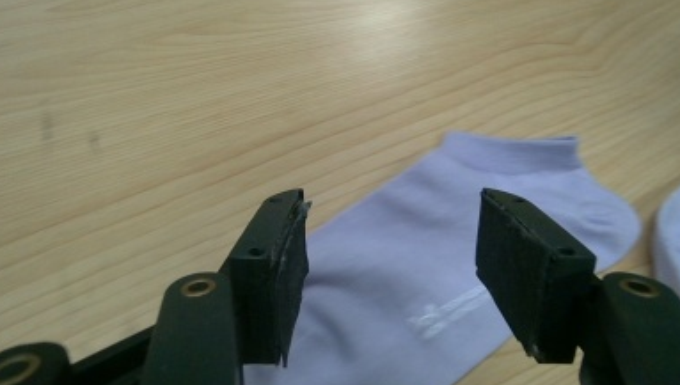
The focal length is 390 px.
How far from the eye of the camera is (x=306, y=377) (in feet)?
0.450

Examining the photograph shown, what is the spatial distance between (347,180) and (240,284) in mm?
120

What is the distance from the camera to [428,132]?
20.5 centimetres

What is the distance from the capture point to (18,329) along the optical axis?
149mm

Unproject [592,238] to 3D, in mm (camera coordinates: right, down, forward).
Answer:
(113, 21, 167)

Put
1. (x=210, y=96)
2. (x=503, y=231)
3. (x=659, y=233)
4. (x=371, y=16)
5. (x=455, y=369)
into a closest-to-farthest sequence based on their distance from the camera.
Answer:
(x=503, y=231) < (x=455, y=369) < (x=659, y=233) < (x=210, y=96) < (x=371, y=16)

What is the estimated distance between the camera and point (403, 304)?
0.151 metres

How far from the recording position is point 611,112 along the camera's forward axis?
0.706 ft

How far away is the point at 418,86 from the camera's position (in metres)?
0.222

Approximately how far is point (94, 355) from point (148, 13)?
9.69 inches

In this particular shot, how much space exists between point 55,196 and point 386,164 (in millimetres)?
155

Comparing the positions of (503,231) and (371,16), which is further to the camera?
(371,16)

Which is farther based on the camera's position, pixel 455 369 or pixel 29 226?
pixel 29 226

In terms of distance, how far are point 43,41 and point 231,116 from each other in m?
0.130

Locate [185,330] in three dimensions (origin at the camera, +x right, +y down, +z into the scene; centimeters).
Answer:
(-2.4, 2.1, 5.9)

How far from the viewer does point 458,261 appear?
162 mm

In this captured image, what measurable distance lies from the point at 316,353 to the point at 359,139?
107mm

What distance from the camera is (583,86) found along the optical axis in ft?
0.741

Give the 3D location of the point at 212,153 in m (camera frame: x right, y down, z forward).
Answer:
(-0.063, -0.019, 0.194)

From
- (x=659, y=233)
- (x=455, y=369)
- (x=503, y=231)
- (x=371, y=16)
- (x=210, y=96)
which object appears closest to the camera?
(x=503, y=231)

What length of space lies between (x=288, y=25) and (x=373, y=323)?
191 millimetres

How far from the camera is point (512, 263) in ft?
0.271

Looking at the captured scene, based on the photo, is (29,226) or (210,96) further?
(210,96)
